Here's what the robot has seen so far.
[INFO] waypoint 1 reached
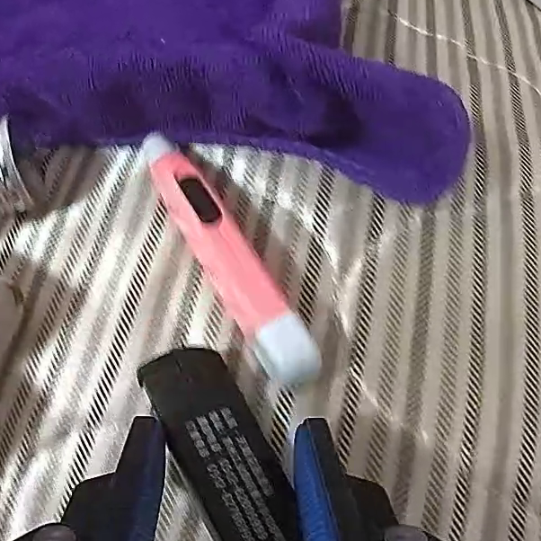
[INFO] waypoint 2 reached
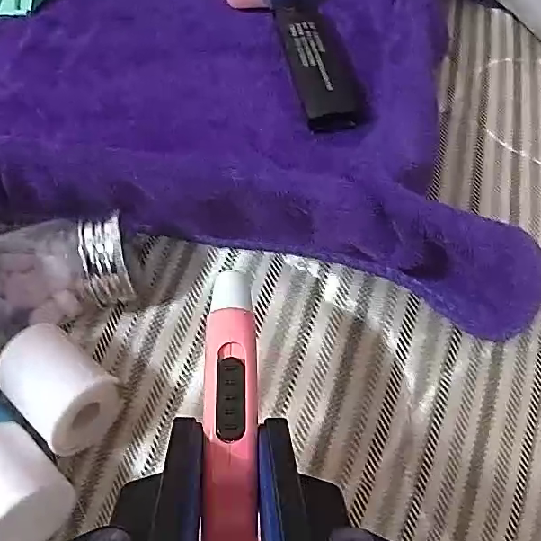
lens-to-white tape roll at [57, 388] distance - 15 centimeters
